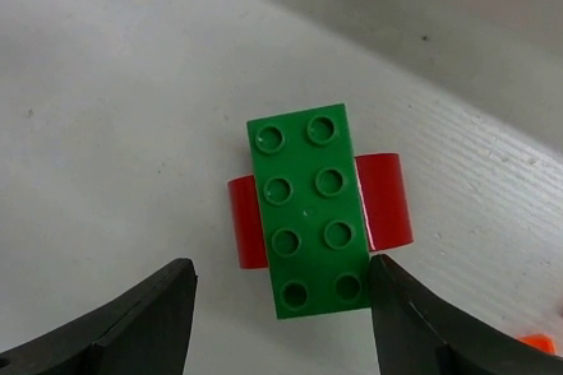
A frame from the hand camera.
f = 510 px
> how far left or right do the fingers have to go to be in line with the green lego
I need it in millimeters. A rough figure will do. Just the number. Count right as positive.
10
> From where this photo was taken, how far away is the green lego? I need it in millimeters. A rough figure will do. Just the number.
153
